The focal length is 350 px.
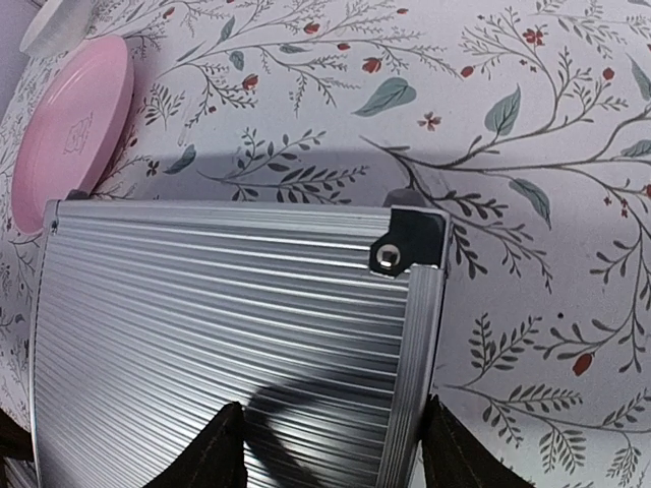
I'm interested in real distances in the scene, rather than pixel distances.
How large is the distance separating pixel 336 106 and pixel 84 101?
0.262 m

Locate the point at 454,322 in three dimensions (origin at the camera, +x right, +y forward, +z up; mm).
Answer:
(54, 138, -34)

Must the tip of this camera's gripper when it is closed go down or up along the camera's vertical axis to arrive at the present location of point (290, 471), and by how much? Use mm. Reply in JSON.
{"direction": "down", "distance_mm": 20}

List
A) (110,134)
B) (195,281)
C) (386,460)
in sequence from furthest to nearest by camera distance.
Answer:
(110,134) → (195,281) → (386,460)

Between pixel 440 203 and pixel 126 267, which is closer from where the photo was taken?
pixel 126 267

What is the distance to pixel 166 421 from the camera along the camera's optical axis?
10.7cm

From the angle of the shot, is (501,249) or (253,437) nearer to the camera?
(253,437)

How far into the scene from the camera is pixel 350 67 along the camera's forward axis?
0.583 ft

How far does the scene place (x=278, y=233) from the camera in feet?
0.338

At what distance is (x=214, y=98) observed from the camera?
0.675 feet

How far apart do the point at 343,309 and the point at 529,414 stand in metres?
0.101

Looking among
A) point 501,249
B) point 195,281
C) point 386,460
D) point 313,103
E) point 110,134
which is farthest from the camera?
point 110,134

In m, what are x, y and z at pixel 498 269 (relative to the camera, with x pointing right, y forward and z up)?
(0.073, 0.136, -0.012)

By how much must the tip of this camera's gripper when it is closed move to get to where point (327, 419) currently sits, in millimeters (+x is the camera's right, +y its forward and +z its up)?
(-1, 0, 0)

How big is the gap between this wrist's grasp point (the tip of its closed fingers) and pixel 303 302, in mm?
36

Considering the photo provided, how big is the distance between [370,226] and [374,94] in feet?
0.344

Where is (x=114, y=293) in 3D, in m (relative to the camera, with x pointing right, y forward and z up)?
(-0.085, 0.120, -0.021)

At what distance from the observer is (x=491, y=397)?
0.126 m

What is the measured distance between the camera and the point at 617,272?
117 millimetres

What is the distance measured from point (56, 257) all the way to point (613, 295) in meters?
0.268

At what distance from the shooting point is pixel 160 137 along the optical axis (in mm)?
216

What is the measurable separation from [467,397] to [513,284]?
0.052 m

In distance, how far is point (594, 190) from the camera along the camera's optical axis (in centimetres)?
12.6

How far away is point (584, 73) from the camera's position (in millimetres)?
135

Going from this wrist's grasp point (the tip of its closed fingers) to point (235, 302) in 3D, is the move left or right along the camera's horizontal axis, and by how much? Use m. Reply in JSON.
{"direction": "left", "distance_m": 0.030}

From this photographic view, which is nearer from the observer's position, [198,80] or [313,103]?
[313,103]

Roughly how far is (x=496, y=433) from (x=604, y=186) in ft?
0.402
